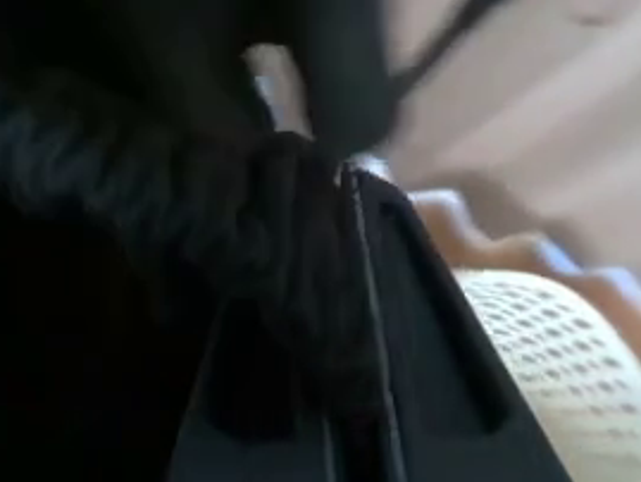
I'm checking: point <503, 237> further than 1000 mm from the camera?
Yes
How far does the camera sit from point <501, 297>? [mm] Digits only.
1195
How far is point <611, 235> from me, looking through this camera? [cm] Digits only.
136.0
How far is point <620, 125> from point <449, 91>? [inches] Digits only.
9.3
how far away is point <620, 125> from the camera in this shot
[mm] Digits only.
1065
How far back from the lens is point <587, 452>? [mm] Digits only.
1207
